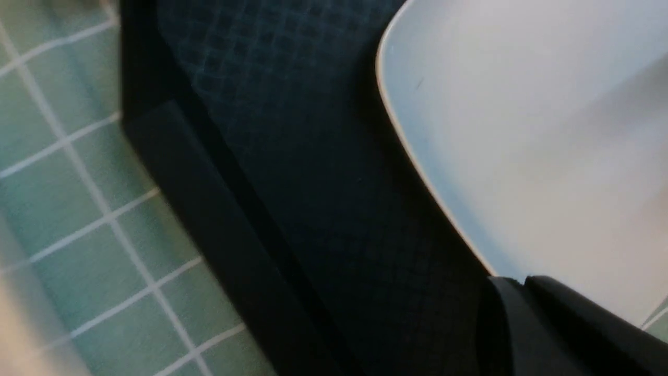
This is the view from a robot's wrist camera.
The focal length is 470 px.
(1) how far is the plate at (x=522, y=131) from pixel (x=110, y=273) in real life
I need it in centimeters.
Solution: About 23 cm.
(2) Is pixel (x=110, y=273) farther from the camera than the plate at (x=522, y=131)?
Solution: No.
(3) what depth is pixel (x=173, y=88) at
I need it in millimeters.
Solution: About 218 mm.
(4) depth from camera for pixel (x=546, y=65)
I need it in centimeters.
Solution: About 28 cm.
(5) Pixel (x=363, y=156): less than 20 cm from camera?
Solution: No.
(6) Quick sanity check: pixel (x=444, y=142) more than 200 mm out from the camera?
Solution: Yes.
